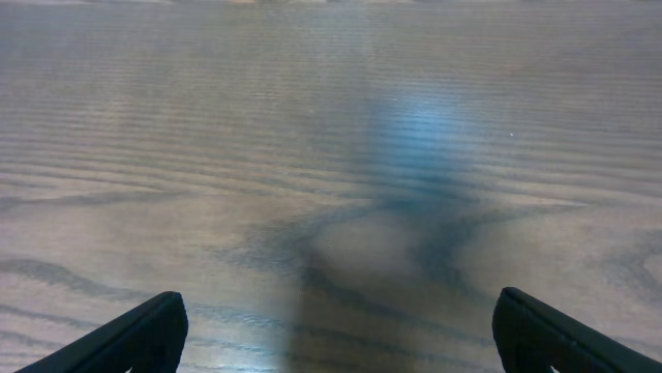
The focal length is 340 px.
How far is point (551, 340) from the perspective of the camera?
0.216 ft

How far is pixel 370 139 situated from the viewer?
22.9cm

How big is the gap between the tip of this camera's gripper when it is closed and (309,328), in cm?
10.0

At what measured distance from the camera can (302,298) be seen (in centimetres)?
19.1

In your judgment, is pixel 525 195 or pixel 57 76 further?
pixel 57 76

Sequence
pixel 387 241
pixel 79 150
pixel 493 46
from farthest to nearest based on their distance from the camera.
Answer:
pixel 493 46 > pixel 79 150 > pixel 387 241

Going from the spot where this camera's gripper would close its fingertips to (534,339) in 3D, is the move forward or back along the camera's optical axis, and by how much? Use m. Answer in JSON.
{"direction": "back", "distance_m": 0.024}

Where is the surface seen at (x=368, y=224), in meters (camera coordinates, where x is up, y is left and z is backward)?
(-0.023, -0.022, -0.206)

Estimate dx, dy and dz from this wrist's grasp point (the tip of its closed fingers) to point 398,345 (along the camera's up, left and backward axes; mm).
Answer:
(-51, -36, -84)

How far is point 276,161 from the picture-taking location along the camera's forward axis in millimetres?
226

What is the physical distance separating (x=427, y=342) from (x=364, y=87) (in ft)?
0.57

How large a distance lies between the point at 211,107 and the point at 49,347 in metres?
0.17

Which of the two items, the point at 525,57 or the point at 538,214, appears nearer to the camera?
the point at 538,214

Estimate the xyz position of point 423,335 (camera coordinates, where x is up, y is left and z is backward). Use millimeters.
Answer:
(-80, -48, -180)

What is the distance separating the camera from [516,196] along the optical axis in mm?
209

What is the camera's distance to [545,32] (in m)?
0.26

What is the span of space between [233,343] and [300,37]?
0.737ft

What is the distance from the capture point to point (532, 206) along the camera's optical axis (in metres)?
0.21

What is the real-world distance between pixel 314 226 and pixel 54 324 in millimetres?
160

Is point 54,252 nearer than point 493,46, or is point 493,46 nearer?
point 54,252

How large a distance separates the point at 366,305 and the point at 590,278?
127 mm

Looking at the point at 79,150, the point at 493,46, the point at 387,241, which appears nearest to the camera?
the point at 387,241

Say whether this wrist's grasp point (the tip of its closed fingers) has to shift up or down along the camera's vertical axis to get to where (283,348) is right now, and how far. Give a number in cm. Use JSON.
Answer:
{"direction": "down", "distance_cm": 5.3}

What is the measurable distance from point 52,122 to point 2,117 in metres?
0.04

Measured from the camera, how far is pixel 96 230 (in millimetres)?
212

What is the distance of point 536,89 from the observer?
0.787 ft

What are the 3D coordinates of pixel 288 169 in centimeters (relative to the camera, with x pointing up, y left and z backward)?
(1.2, 3.0, -22.3)
